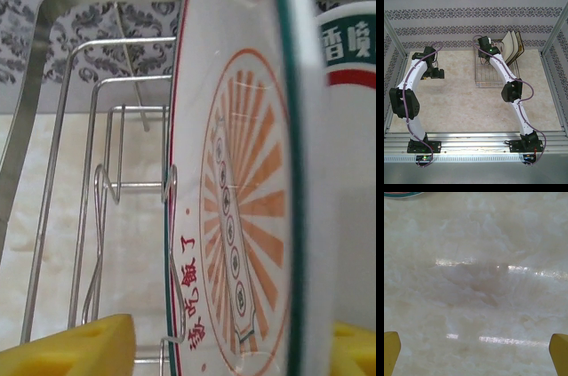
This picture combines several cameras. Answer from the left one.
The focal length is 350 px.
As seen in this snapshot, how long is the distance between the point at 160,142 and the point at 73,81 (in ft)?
0.25

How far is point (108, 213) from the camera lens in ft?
0.85

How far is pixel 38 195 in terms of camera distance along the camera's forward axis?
0.881 ft

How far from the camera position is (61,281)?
243mm

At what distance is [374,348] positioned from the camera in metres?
0.07

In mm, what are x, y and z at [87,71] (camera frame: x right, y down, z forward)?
(-70, -81, 252)

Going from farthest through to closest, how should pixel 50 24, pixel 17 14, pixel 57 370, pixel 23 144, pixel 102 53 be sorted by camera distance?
pixel 102 53 > pixel 17 14 > pixel 50 24 > pixel 23 144 > pixel 57 370

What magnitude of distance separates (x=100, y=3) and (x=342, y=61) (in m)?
0.14

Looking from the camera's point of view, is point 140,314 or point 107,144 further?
point 107,144

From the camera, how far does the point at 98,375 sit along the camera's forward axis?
0.218 feet

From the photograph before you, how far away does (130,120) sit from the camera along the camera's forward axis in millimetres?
289

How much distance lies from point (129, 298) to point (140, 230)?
47mm

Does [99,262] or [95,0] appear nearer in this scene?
[95,0]

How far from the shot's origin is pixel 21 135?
0.533 ft

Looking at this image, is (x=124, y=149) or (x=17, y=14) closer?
(x=17, y=14)

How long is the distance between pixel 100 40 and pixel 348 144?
0.552 ft

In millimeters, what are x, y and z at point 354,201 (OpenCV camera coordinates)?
(60, 5, 121)

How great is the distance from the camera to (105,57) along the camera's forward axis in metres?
0.24

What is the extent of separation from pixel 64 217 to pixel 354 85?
0.21 m

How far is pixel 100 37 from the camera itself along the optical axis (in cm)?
22.6

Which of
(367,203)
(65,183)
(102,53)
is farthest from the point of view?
(65,183)

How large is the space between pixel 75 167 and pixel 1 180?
0.13m

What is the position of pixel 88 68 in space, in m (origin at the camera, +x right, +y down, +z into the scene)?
(-0.069, -0.083, 0.251)
